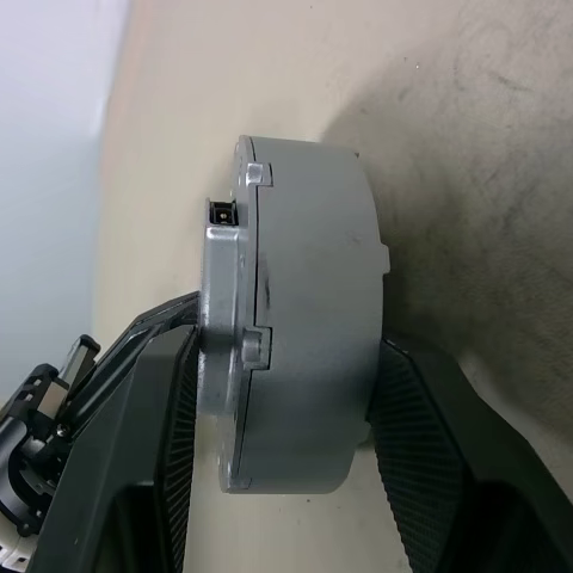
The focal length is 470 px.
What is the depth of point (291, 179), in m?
0.09
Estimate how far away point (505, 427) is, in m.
0.07
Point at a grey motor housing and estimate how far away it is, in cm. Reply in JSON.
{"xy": [296, 257], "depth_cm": 8.5}
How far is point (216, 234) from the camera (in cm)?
9.3
